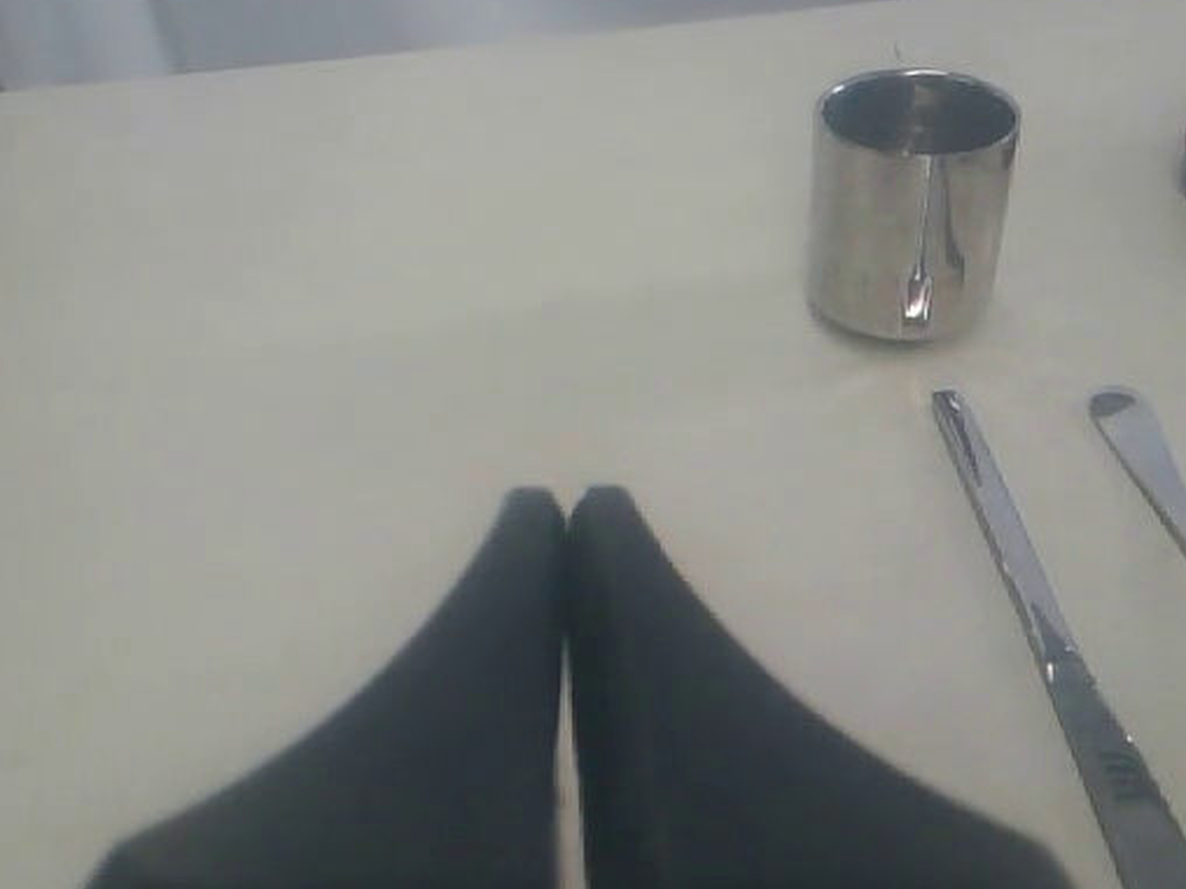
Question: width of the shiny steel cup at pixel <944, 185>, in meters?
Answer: It's about 0.063 m across.

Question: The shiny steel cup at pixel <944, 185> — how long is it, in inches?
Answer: Maybe 4.0 in.

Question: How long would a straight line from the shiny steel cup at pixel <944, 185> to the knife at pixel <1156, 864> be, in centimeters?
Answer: Approximately 19.9 cm.

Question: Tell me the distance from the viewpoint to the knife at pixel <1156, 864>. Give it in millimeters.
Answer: Somewhere near 261 mm.

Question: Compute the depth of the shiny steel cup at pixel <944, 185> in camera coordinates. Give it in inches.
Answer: 14.7 in.

